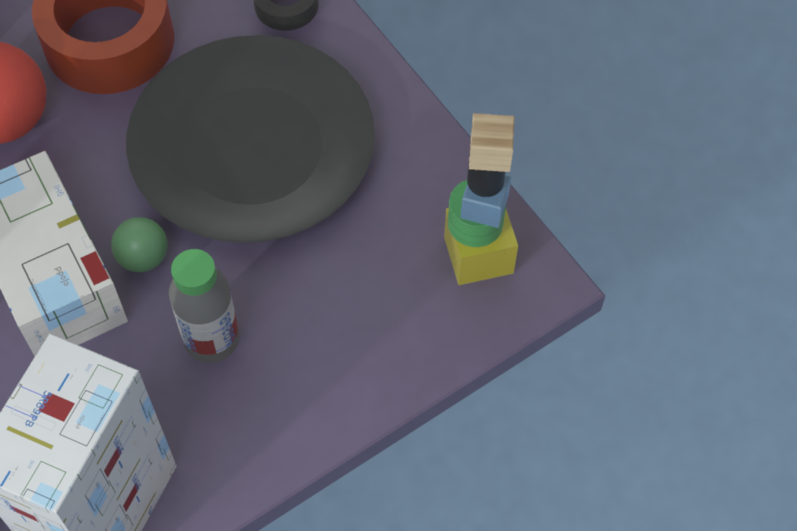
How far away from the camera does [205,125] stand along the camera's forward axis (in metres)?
1.131

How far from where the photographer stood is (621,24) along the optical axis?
2.084 metres

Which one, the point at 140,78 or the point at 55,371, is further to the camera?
the point at 140,78

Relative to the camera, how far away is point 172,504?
981mm

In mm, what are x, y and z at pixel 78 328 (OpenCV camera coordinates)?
(-239, 47, 1019)

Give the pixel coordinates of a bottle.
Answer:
[202,307]

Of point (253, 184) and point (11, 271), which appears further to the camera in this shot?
point (253, 184)

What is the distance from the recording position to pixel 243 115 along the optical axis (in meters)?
1.136

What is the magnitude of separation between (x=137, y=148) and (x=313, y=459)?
0.300 m

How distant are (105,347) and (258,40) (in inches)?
11.74

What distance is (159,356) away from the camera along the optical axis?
1.036 metres

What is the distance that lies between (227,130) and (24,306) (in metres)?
0.241

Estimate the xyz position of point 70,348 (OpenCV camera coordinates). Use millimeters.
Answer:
(-204, 52, 848)

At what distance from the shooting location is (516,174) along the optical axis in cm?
195.5

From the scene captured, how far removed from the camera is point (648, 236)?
6.260 feet

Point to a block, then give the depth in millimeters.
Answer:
(491,142), 924 millimeters

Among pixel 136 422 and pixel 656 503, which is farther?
pixel 656 503

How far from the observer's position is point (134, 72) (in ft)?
3.730

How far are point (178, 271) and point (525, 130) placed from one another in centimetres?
111.9
